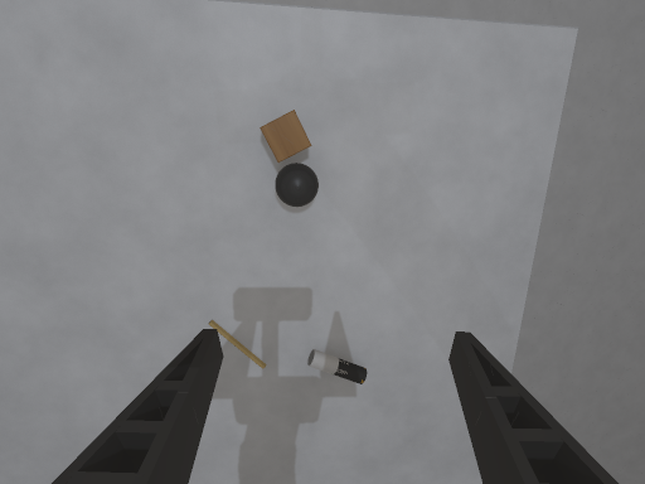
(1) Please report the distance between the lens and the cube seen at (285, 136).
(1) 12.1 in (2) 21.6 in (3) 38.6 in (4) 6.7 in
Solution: 1
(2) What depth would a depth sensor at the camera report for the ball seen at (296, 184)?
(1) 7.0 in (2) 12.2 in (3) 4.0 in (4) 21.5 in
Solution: 2
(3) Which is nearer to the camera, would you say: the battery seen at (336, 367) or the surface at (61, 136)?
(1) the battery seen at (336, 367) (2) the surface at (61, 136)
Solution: 2
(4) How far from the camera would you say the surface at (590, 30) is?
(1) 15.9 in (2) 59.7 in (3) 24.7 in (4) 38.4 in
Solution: 4
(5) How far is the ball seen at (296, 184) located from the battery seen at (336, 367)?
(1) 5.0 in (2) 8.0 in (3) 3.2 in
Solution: 2
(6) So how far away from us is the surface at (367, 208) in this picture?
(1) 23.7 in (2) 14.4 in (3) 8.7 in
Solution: 2
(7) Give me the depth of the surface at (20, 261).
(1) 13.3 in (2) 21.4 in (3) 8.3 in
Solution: 1
